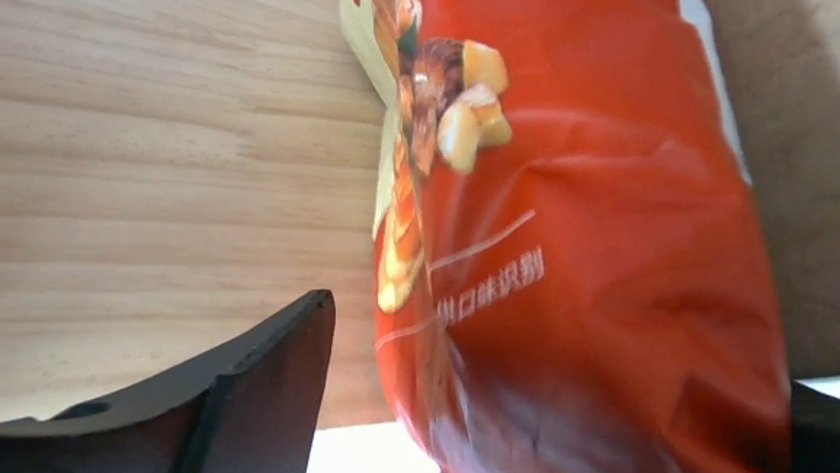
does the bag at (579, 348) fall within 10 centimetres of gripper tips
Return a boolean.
true

